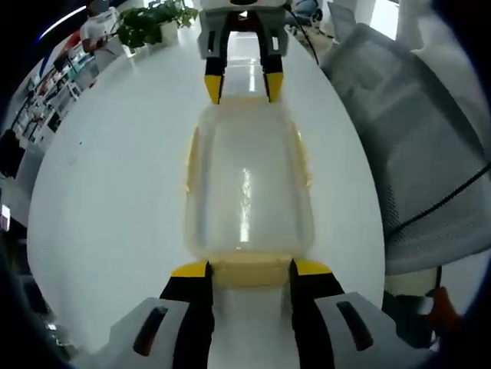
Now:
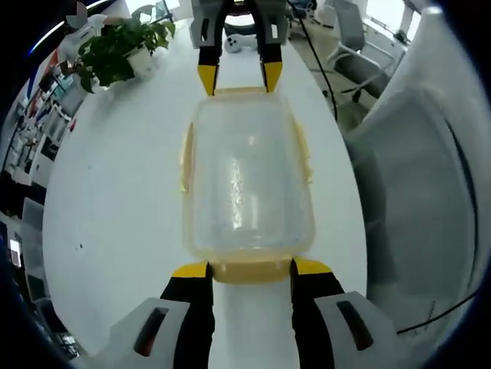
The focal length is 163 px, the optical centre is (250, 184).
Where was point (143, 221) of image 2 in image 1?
[158, 98]
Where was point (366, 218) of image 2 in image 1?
[346, 109]
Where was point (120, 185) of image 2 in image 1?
[143, 88]
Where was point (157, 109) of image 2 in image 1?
[182, 54]
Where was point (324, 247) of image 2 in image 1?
[308, 105]
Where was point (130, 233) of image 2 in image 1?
[141, 108]
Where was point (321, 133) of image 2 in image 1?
[301, 62]
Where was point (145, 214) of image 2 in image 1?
[161, 94]
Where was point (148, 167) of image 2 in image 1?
[171, 75]
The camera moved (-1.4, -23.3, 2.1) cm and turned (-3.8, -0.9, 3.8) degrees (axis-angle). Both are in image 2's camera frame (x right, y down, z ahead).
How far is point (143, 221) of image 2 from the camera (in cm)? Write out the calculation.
Same point in image 1: (158, 98)
Lens distortion: too large to triangulate
Depth by eye: about 22.1 cm
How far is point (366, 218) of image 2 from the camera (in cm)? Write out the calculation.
Same point in image 1: (346, 109)
Lens distortion: too large to triangulate
Depth by eye: about 22.1 cm
